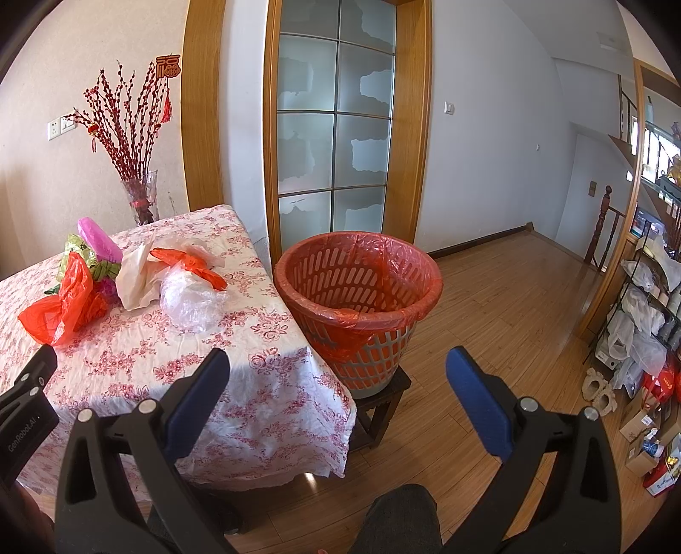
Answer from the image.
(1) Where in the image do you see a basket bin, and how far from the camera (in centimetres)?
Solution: column 358, row 294, 62 centimeters
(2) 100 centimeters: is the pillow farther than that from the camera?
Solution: not in the image
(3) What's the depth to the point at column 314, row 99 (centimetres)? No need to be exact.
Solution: about 128 centimeters
